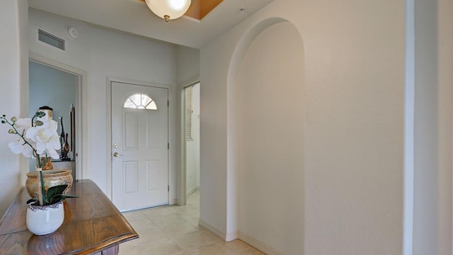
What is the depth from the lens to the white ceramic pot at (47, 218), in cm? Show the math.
Edges: (25, 217), (64, 217)
Actual size across the view ≈ 15.5 cm
Size in the image = 64 - 25 = 39 px
Focal length ≈ 230 px
Distance from the camera = focal length · actual size / size in the image = 230 · 15.5 / 39 = 91.4 cm
